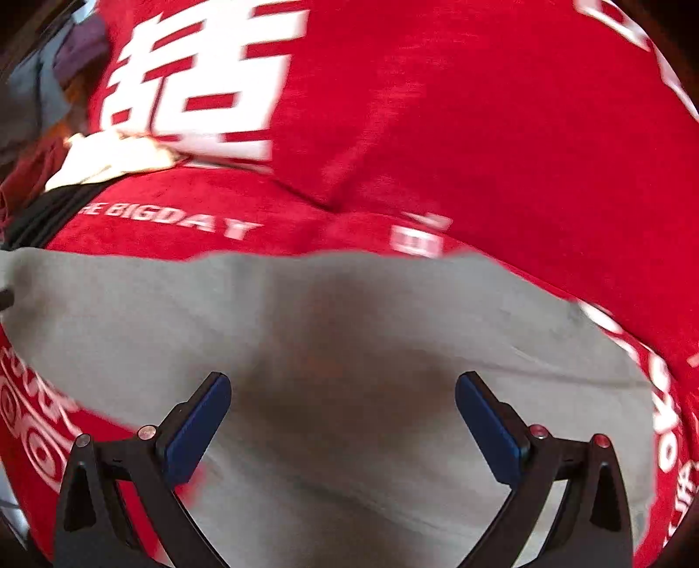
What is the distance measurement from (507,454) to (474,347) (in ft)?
0.473

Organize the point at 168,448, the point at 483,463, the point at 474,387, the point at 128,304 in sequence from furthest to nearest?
the point at 128,304
the point at 483,463
the point at 474,387
the point at 168,448

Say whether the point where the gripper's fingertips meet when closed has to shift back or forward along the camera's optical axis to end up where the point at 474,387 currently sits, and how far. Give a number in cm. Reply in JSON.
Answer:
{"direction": "back", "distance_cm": 2.7}

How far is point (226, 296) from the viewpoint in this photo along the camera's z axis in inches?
8.18

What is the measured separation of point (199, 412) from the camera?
0.284 ft

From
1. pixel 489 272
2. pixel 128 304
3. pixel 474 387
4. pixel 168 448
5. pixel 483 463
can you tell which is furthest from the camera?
pixel 489 272

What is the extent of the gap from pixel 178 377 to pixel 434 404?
0.188 m

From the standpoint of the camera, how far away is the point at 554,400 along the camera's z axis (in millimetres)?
171

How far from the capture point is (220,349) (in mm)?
184

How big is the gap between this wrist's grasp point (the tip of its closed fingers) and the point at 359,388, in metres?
0.057

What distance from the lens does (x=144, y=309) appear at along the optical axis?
191 millimetres

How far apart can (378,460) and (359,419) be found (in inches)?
1.24

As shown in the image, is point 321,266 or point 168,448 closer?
point 168,448

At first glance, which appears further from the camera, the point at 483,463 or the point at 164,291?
the point at 164,291

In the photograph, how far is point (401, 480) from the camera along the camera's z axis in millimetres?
142

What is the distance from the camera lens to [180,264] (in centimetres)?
21.9

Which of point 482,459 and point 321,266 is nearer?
point 482,459

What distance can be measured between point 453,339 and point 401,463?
105mm

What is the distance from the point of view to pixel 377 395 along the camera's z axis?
0.177 m

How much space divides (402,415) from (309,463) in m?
0.071

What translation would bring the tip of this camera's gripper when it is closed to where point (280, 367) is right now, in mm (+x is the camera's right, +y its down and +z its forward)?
(-45, 12, 53)

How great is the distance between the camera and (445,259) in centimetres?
24.8

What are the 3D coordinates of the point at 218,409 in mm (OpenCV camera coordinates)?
(-57, 51, 107)

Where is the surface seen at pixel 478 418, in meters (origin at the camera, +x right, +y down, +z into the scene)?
(0.056, 0.049, 0.093)

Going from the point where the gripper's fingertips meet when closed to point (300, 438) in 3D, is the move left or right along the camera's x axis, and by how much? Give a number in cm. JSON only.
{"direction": "left", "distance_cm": 2.9}

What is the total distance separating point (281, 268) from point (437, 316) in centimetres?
13.8

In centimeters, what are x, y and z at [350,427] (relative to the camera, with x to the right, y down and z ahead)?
(0.5, 8.6, 16.4)
